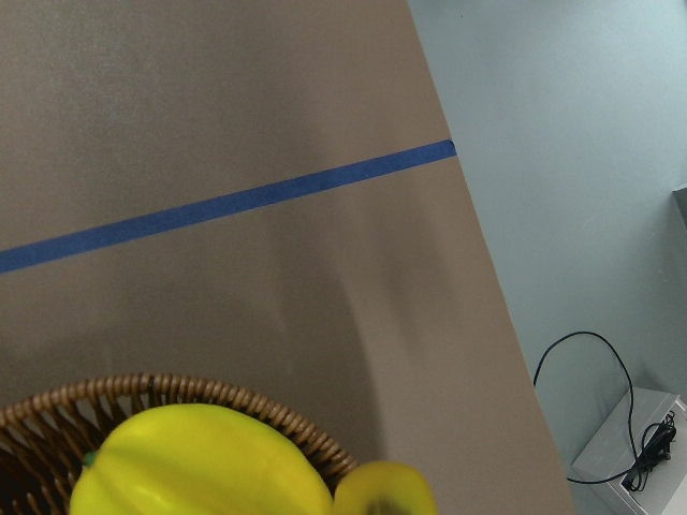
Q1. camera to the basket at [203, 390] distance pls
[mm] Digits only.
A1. 196

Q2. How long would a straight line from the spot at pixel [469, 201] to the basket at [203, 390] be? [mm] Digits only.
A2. 174

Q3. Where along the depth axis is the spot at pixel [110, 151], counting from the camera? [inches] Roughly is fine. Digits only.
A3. 9

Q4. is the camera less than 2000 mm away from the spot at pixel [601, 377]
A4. yes

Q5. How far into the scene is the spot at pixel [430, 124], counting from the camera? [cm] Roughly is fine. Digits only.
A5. 28

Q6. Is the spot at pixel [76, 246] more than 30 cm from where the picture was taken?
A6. no

